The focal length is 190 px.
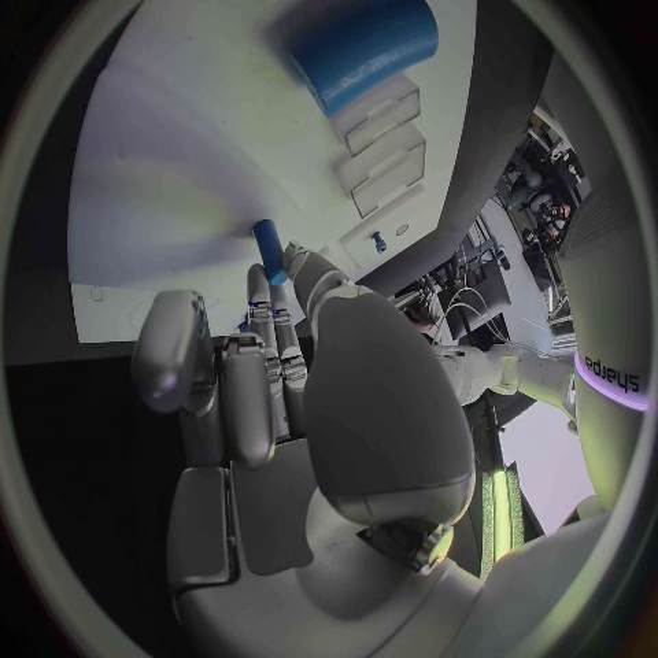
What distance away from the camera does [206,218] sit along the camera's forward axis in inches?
4.12

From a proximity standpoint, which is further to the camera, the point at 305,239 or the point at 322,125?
the point at 305,239

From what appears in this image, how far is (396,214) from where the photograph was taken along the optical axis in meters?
0.196

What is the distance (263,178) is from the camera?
0.103m

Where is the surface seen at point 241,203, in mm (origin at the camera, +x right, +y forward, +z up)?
(-57, 111, 70)

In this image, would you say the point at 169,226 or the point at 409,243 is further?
the point at 409,243

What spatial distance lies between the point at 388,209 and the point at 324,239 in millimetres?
79

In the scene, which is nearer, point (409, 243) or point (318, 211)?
point (318, 211)

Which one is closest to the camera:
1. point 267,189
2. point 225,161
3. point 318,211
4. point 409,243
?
point 225,161

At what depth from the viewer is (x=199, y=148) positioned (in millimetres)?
66

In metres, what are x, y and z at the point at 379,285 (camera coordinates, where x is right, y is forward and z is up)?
(0.150, 0.481, 0.091)

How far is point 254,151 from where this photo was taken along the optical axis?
0.277ft

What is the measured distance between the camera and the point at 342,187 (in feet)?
0.457

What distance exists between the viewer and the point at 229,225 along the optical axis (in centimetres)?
12.1

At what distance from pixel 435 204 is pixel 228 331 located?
0.357 m

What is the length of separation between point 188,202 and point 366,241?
0.201 metres

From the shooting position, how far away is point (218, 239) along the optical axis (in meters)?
0.126

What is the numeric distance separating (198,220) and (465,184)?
34.5 cm

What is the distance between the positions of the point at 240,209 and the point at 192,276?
72 millimetres

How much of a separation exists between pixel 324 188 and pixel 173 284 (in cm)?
15.0

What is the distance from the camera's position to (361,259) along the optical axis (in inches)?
10.70

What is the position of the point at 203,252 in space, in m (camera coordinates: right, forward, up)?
(-0.098, 0.128, 0.049)

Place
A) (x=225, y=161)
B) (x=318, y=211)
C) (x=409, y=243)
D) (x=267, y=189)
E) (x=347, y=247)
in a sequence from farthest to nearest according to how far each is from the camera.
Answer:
(x=409, y=243) > (x=347, y=247) > (x=318, y=211) > (x=267, y=189) > (x=225, y=161)
